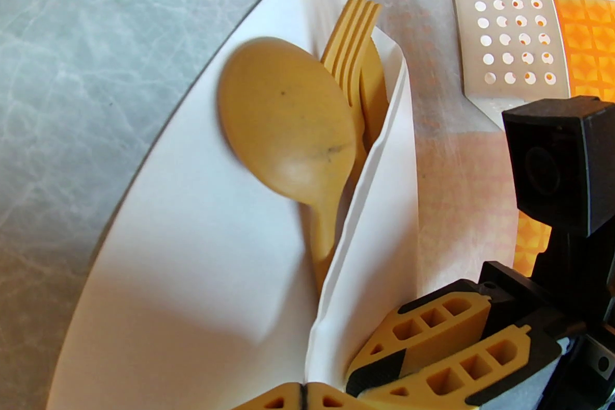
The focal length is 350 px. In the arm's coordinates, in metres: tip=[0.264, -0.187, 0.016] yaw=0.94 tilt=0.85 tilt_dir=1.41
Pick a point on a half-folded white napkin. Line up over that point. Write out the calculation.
Half-folded white napkin: pixel (192, 277)
Where the gripper would land: (256, 367)
Error right in the image: about -0.019 m
Error up in the image: about 0.033 m
Image right, in the arm's axes = (cos(yaw), sin(yaw)) = (cos(0.94), sin(0.94)) = (0.590, 0.808)
Image up, in the arm's axes = (-sin(yaw), cos(yaw)) = (-0.808, 0.590)
Move = error right * image right + error up * image up = -0.019 * (0.590, 0.808) + 0.033 * (-0.808, 0.590) = (-0.038, 0.004) m
Goal = tip + move = (0.264, -0.187) + (-0.038, 0.004) = (0.226, -0.183) m
Length of the move = sqrt((-0.038)^2 + 0.004^2) = 0.038 m
Already lined up (within 0.02 m)? 0.038 >= 0.02, so no
